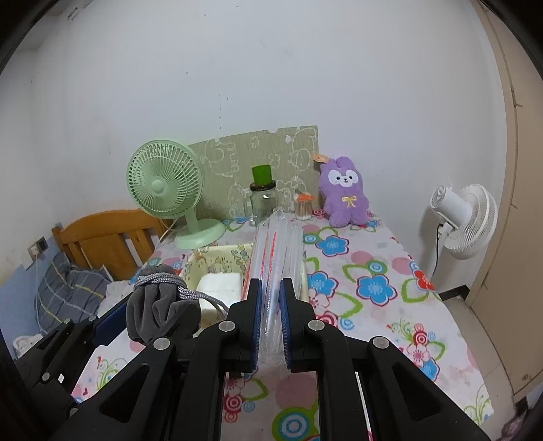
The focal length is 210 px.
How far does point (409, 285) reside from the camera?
0.329 metres

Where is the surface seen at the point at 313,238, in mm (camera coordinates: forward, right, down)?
(533, 113, 17)

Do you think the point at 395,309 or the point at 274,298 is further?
the point at 395,309

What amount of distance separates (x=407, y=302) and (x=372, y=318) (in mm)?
79

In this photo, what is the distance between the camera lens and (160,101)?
0.534 meters

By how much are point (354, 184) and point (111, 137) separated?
88.9 centimetres

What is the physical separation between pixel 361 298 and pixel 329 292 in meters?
0.061

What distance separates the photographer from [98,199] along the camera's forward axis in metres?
0.699

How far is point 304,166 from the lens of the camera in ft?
2.108

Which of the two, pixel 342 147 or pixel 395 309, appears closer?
pixel 395 309

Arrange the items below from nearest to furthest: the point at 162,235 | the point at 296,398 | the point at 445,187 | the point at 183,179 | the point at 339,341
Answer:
the point at 339,341 → the point at 296,398 → the point at 183,179 → the point at 445,187 → the point at 162,235

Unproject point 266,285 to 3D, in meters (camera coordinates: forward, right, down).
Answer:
(0.135, -0.002, 0.035)

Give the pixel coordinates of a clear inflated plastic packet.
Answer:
[278, 251]

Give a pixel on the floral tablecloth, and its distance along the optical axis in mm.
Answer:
(373, 288), 345 mm

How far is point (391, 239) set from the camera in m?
0.474

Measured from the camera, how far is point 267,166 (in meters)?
0.527

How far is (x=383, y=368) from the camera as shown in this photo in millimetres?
51

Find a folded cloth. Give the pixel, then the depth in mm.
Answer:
[221,285], 317 mm

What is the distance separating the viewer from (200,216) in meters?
0.736

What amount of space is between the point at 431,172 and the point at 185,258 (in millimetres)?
913
